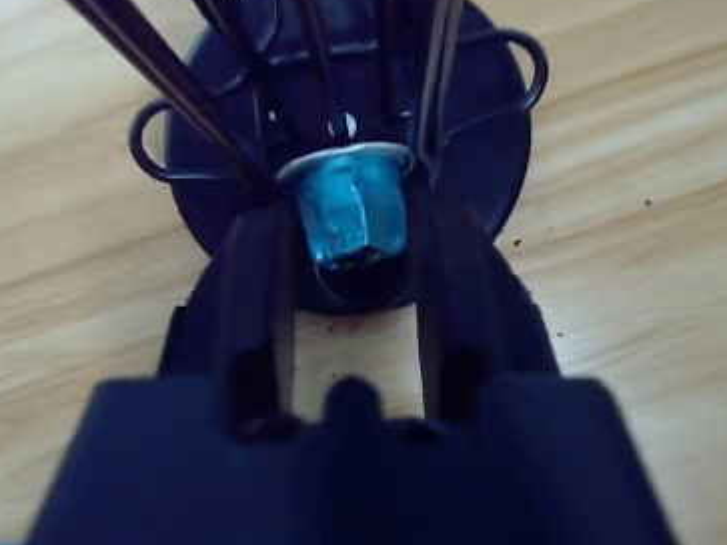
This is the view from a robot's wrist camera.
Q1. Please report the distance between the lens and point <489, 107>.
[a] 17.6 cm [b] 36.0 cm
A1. a

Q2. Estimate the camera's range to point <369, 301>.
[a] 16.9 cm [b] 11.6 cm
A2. a

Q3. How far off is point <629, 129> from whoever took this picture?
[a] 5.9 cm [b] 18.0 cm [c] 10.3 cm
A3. b

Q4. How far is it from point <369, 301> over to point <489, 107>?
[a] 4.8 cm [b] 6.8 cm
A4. b

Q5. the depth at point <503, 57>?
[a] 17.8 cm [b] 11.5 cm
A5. a

